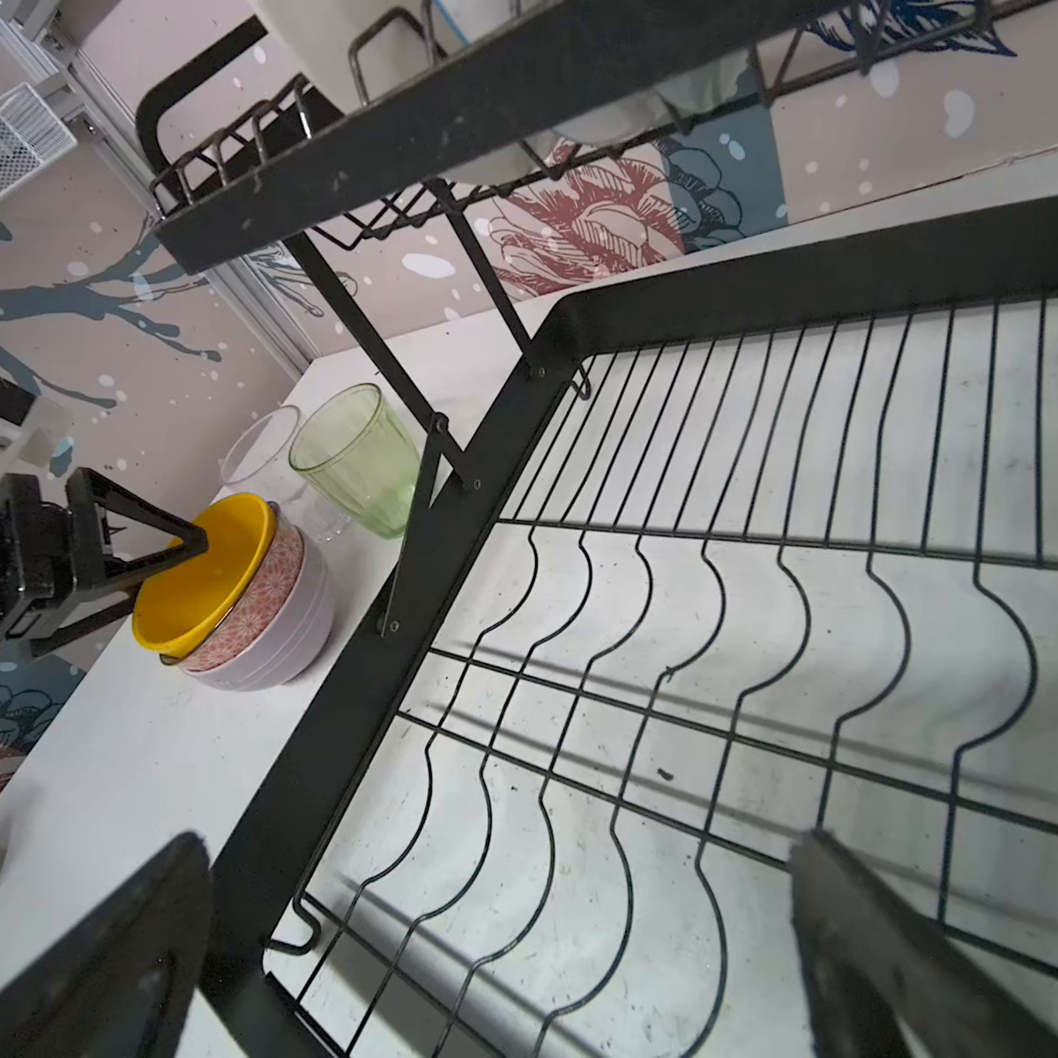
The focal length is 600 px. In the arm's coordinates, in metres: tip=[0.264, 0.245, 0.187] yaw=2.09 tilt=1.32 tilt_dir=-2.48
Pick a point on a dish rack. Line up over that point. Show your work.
Dish rack: pixel (707, 769)
Spot straight below the gripper: (740, 1031)
Offset right in the picture ≈ 0.012 m, ignoring height (the point only appears left of the landing spot because of the viewpoint)
Offset up in the picture ≈ 0.075 m
Picture right, in the arm's axes = (cos(yaw), sin(yaw)) = (cos(2.09), sin(2.09)) = (-0.496, 0.868)
Picture up, in the arm's axes = (-sin(yaw), cos(yaw)) = (-0.868, -0.496)
Move = offset right × picture right + offset up × picture up = 0.012 × (-0.496, 0.868) + 0.075 × (-0.868, -0.496) = (-0.071, -0.027) m
New position = tip + move = (0.264, 0.245) + (-0.071, -0.027) = (0.193, 0.218) m
Length of the move = √((-0.071)² + (-0.027)²) = 0.076 m
Lined up before moving (within 0.02 m)? 0.076 ≥ 0.02, so no
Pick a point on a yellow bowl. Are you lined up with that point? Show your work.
Yellow bowl: pixel (189, 597)
Spot straight below the gripper: (740, 1031)
Offset right in the picture ≈ -0.275 m
Offset up in the picture ≈ 0.222 m
Picture right, in the arm's axes = (cos(yaw), sin(yaw)) = (cos(2.09), sin(2.09)) = (-0.496, 0.868)
Picture up, in the arm's axes = (-sin(yaw), cos(yaw)) = (-0.868, -0.496)
Move = offset right × picture right + offset up × picture up = -0.275 × (-0.496, 0.868) + 0.222 × (-0.868, -0.496) = (-0.056, -0.349) m
New position = tip + move = (0.264, 0.245) + (-0.056, -0.349) = (0.208, -0.104) m
Length of the move = √((-0.056)² + (-0.349)²) = 0.353 m
Lined up (within 0.02 m)? 0.353 ≥ 0.02, so no
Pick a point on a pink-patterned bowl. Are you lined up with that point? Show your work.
Pink-patterned bowl: pixel (260, 604)
Spot straight below the gripper: (740, 1031)
Offset right in the picture ≈ -0.209 m
Offset up in the picture ≈ 0.196 m
Picture right, in the arm's axes = (cos(yaw), sin(yaw)) = (cos(2.09), sin(2.09)) = (-0.496, 0.868)
Picture up, in the arm's axes = (-sin(yaw), cos(yaw)) = (-0.868, -0.496)
Move = offset right × picture right + offset up × picture up = -0.209 × (-0.496, 0.868) + 0.196 × (-0.868, -0.496) = (-0.066, -0.279) m
New position = tip + move = (0.264, 0.245) + (-0.066, -0.279) = (0.198, -0.034) m
Length of the move = √((-0.066)² + (-0.279)²) = 0.287 m
Lined up (within 0.02 m)? 0.287 ≥ 0.02, so no
